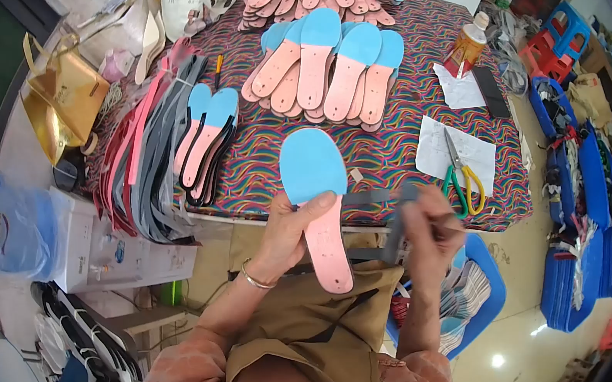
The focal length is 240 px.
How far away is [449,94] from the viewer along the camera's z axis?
1.499ft

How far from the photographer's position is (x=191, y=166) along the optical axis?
424mm

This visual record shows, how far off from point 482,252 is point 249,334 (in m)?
1.066

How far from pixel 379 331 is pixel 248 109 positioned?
22.63 inches

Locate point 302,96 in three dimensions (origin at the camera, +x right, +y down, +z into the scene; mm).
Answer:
(-5, -174, 414)

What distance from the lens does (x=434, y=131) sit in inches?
17.48

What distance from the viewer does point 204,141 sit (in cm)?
43.8

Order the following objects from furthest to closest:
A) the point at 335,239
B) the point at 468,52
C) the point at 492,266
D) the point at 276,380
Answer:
the point at 492,266 → the point at 468,52 → the point at 335,239 → the point at 276,380

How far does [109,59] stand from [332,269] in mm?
949

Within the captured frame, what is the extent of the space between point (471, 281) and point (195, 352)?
3.740 ft

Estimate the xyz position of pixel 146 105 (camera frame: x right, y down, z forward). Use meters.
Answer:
(-0.403, -0.213, 0.472)

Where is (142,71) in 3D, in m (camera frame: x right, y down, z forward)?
(-0.508, -0.368, 0.538)

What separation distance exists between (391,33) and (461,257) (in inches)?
41.08

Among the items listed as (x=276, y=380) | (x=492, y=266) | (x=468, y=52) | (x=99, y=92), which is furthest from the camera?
(x=492, y=266)

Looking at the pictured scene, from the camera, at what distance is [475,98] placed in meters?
0.450

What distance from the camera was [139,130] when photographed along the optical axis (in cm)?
45.5

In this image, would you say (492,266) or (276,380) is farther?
(492,266)

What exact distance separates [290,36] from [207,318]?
1.806 feet

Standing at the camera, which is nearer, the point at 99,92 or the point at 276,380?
the point at 276,380

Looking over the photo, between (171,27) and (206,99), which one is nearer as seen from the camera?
(206,99)

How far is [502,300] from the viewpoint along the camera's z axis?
2.648 ft

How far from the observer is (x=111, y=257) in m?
0.563

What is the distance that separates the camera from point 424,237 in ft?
0.697
